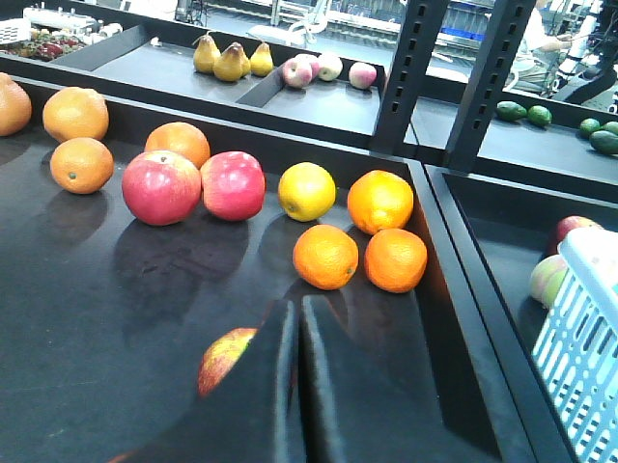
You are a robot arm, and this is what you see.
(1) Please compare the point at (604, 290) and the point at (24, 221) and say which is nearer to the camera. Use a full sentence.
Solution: In the depth comparison of the point at (604, 290) and the point at (24, 221), the closer one is the point at (604, 290).
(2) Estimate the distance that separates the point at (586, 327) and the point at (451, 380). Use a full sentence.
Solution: Measured point to point, the point at (586, 327) and the point at (451, 380) are 0.123 metres apart.
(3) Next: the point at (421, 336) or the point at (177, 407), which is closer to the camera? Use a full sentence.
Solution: Of the point at (177, 407) and the point at (421, 336), the one nearer the lens is the point at (177, 407).
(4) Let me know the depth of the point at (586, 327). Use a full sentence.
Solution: Relative to the camera, the point at (586, 327) sits at a depth of 0.410 metres.
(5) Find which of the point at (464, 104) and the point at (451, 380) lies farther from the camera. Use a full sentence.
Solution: Comparing how far the point at (464, 104) and the point at (451, 380) are from the camera, the farther is the point at (464, 104).
